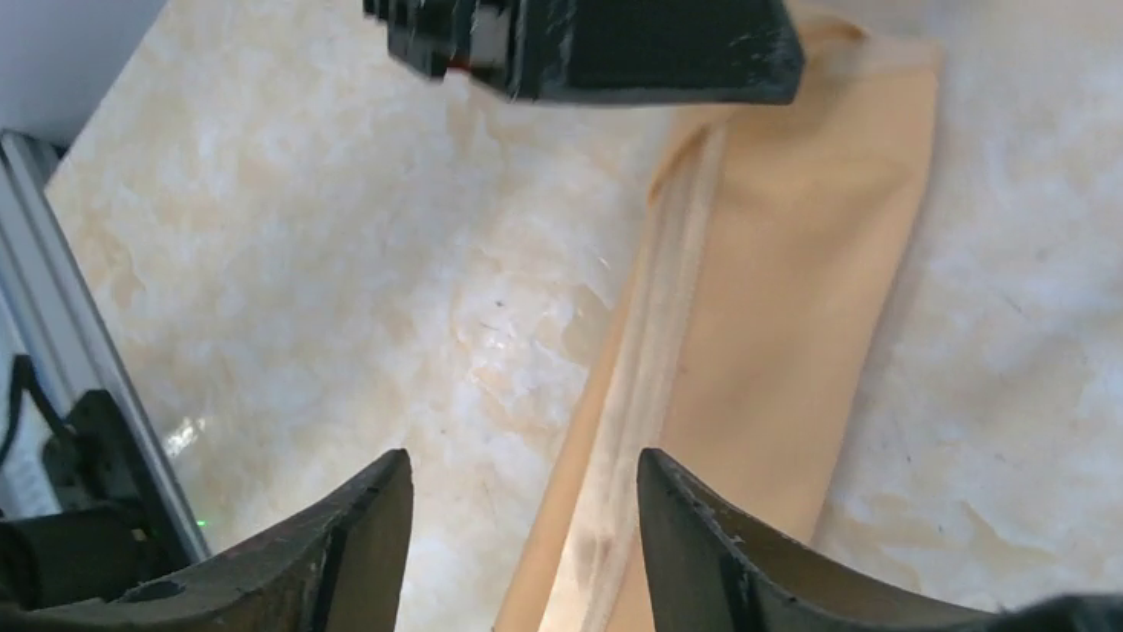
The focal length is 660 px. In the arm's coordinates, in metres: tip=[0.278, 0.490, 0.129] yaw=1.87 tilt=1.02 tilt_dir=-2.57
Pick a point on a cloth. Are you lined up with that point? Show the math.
Cloth: pixel (787, 190)
Going straight down, the gripper lands at: (647, 451)
Error right in the image ≈ 0.053 m
Error up in the image ≈ 0.087 m
Image right, in the arm's axes = (cos(yaw), sin(yaw)) = (cos(1.87), sin(1.87)) = (-0.295, 0.956)
Image up, in the arm's axes = (-sin(yaw), cos(yaw)) = (-0.956, -0.295)
Move = error right * image right + error up * image up = 0.053 * (-0.295, 0.956) + 0.087 * (-0.956, -0.295) = (-0.099, 0.025) m
Goal = tip + move = (0.278, 0.490) + (-0.099, 0.025) = (0.179, 0.515) m
Length of the move = sqrt((-0.099)^2 + 0.025^2) = 0.102 m
Lined up (within 0.02 m)? 0.102 >= 0.02, so no
